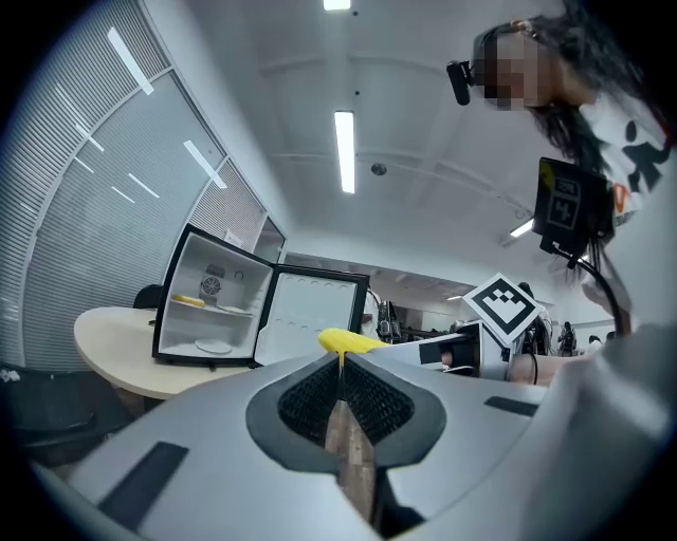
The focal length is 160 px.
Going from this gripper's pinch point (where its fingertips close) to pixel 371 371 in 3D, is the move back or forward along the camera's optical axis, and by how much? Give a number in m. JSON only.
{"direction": "back", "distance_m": 0.032}

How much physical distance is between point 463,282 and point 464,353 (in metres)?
3.852

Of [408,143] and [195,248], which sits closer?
[195,248]

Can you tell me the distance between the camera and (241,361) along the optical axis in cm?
55.1

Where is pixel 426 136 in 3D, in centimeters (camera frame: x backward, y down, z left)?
(-187.6, -210.5, -136.6)

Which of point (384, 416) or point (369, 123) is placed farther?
point (369, 123)

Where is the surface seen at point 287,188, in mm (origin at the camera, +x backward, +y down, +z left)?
(-2785, -1581, 1005)

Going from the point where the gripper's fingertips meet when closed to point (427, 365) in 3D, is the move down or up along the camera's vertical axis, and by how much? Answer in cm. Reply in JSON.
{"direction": "down", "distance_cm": 2.8}

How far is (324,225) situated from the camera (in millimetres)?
3362

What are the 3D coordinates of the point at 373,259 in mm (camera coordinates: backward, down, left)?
(-3153, -227, -689)

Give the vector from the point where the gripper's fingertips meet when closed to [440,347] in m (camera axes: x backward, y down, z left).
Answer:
(-0.014, 0.017, -0.084)

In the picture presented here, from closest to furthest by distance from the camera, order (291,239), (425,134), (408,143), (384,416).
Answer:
(384,416) → (425,134) → (408,143) → (291,239)

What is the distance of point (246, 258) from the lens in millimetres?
591

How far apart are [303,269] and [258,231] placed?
201.9cm

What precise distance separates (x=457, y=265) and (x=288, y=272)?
367.1 centimetres

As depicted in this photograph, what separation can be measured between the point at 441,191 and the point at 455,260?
1493mm

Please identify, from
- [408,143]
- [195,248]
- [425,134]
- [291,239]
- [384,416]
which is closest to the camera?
[384,416]

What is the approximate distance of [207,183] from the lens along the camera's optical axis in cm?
122.1

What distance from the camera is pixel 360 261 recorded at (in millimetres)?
3158

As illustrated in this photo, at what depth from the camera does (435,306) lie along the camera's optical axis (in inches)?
154.84

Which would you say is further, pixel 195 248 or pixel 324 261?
pixel 324 261

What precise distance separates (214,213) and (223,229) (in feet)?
0.743

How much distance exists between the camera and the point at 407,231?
320.6 centimetres

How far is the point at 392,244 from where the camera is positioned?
318.2 centimetres

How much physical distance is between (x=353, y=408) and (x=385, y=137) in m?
3.089

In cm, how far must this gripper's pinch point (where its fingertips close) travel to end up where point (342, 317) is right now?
44.9

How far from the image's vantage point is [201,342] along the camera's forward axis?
0.490m
